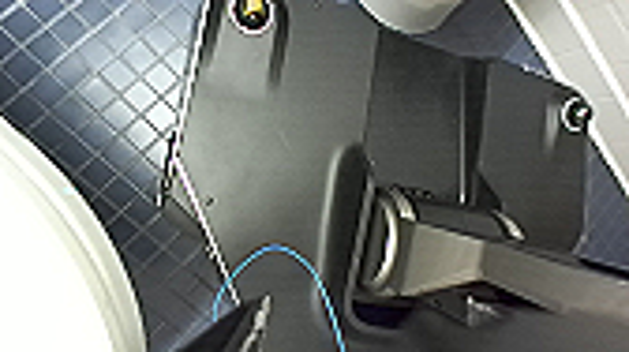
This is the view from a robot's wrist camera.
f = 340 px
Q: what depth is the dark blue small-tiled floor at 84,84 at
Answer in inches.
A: 22.6
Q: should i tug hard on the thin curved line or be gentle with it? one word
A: gentle
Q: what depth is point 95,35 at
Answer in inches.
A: 22.7
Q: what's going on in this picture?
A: a dark grey plate with a chunky metal arm and a thin blue loop is seen up close above a tiled floor, with smooth white rounded surfaces at the edges.
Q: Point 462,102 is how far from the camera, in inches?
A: 21.4
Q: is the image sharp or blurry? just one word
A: blurry
